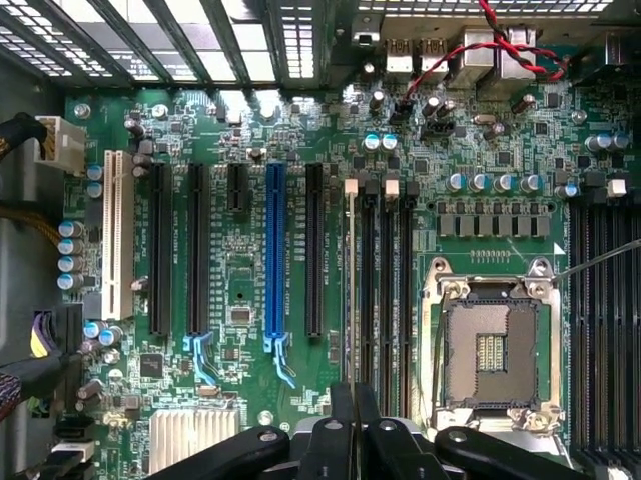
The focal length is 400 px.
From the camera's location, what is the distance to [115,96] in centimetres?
21.3

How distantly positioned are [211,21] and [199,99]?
0.220 feet

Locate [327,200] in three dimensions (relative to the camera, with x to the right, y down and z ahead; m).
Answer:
(0.004, -0.024, 0.214)

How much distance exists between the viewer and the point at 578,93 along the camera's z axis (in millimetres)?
216

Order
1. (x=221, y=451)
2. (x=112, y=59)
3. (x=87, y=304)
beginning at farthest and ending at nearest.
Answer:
(x=87, y=304), (x=112, y=59), (x=221, y=451)

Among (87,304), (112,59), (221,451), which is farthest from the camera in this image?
(87,304)

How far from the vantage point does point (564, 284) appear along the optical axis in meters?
0.214

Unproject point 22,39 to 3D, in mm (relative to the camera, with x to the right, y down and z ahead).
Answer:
(-126, -87, 165)

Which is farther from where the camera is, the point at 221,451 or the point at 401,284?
the point at 401,284

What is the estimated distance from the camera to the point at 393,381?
0.211m

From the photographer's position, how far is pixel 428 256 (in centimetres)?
21.3

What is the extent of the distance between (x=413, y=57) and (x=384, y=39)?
0.019 metres

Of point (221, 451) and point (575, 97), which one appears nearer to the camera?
point (221, 451)

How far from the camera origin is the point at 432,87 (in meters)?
0.215

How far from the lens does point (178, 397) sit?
211 mm

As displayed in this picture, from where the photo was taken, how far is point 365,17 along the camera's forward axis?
181mm

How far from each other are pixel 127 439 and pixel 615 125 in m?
0.318

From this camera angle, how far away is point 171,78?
20.6 cm

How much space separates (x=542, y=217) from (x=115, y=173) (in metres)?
0.223

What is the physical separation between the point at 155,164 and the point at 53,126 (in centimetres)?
4.8

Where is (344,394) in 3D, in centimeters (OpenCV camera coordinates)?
(0.8, 5.1, 13.3)

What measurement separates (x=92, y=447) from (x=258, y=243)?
5.51 inches
